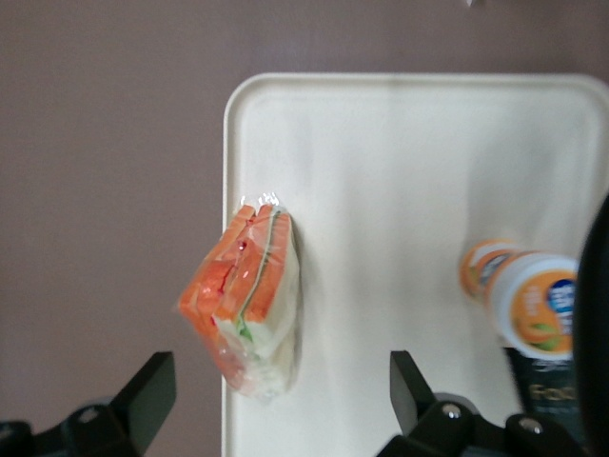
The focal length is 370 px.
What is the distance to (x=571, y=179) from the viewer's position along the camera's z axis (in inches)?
9.93

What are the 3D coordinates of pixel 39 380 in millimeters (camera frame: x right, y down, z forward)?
(-240, 135, 324)

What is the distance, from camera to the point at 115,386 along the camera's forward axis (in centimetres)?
31.6

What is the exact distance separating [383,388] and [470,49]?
0.258 meters

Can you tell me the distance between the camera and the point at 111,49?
0.281 metres

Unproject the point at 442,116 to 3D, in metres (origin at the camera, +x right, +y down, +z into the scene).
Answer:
(0.095, -0.079, 0.257)

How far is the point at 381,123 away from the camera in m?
0.263

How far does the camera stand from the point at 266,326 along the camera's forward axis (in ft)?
0.619

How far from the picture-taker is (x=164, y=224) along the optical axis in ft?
0.961

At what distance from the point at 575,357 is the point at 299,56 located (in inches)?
9.58

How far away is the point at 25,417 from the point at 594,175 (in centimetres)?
50.5

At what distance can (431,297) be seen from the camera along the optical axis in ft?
0.897

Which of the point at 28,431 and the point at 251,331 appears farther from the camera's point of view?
the point at 251,331

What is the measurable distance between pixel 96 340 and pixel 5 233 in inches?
4.74

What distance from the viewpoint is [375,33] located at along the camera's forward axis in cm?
25.8

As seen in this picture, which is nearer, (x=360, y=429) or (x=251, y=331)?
(x=251, y=331)

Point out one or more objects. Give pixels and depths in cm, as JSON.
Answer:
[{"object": "cream tray", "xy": [400, 181], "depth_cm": 26.6}, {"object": "small orange-capped bottle", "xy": [528, 305], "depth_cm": 18.3}, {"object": "sandwich", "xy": [249, 303], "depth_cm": 18.9}]

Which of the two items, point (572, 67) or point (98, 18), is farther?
point (98, 18)
